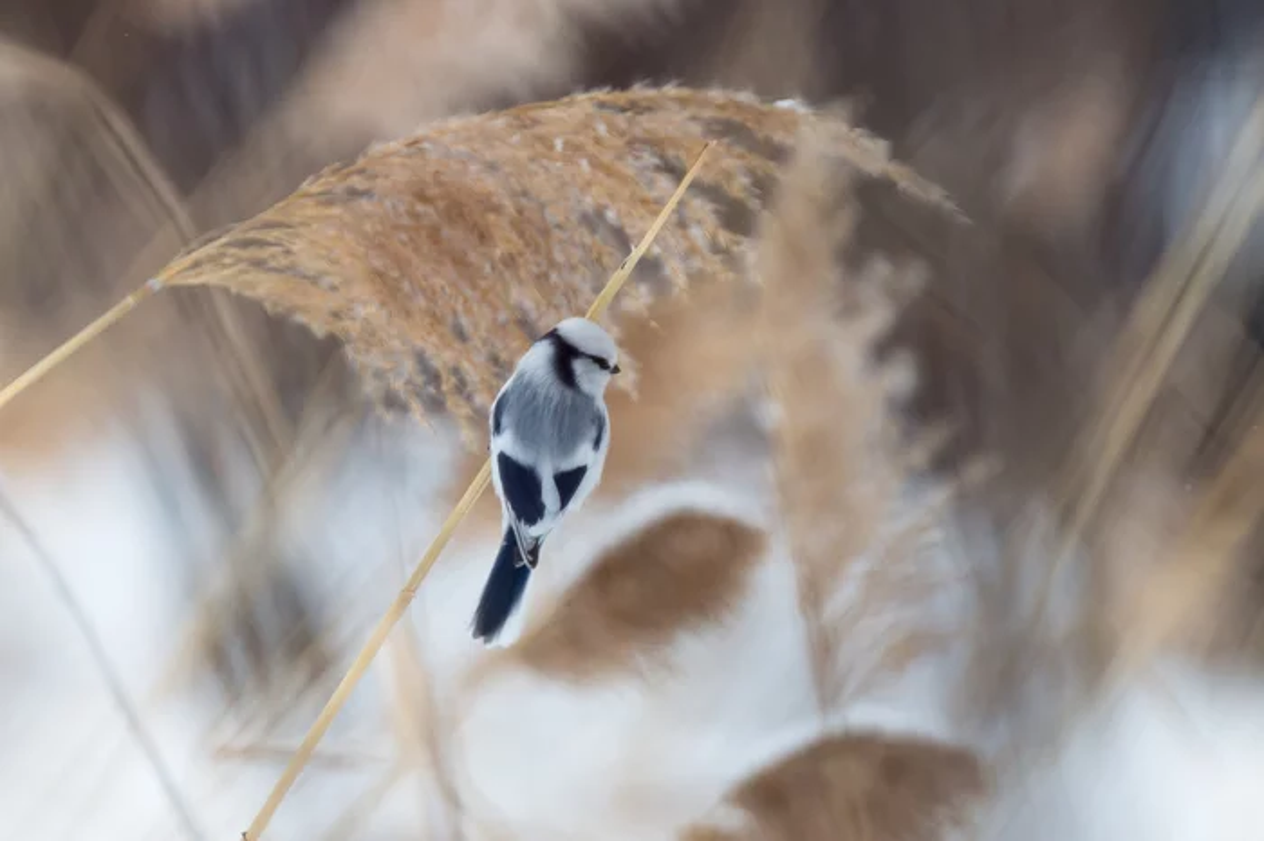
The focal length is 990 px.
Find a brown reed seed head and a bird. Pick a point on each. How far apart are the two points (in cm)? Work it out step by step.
Brown reed seed head: at (513, 230), depth ≈ 36.7 cm
Bird: at (544, 452), depth ≈ 36.5 cm
Difference in the image plane ≈ 8.3 cm
Depth difference = 36.7 − 36.5 = 0.2 cm
Distance = √(difference in the image plane² + depth difference²) = √(8.3² + 0.2²) = 8.3 cm
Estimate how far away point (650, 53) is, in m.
0.390
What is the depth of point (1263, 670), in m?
0.387
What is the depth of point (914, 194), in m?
0.392
